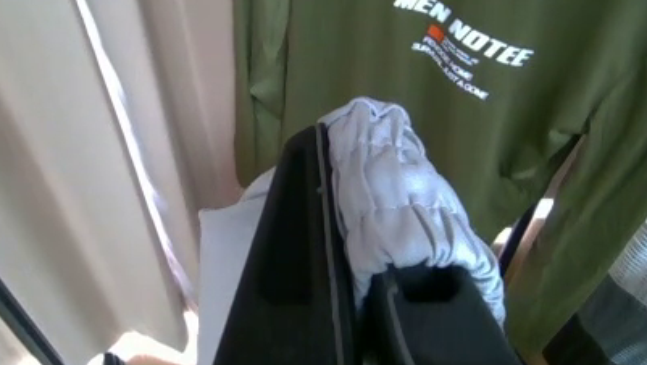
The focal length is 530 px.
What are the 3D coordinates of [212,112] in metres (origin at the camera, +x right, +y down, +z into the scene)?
(-0.157, -0.098, 0.725)

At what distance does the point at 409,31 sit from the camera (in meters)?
0.540

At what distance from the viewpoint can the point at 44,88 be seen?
614 millimetres

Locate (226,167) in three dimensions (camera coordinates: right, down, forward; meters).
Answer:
(-0.154, -0.024, 0.823)

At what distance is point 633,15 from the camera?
17.17 inches

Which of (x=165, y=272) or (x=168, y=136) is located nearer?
(x=168, y=136)

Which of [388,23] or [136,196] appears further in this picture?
[136,196]

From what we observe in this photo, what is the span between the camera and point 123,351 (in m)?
1.139

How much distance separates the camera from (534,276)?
723 millimetres

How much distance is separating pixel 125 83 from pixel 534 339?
705mm

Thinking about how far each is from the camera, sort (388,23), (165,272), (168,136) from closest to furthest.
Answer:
(388,23), (168,136), (165,272)

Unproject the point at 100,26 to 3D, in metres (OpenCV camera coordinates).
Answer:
(-0.250, -0.174, 0.569)

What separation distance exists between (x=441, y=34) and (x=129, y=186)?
51.4 cm

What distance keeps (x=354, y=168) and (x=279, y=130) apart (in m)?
0.608

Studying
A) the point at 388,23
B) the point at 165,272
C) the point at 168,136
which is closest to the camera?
the point at 388,23

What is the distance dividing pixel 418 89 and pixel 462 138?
0.244 feet

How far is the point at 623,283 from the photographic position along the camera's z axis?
2.833 feet

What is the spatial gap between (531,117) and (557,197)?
115mm

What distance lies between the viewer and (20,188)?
0.701 meters

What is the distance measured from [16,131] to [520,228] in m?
0.665

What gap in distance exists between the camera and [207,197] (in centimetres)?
85.1

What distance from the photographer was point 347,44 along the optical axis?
0.574 m
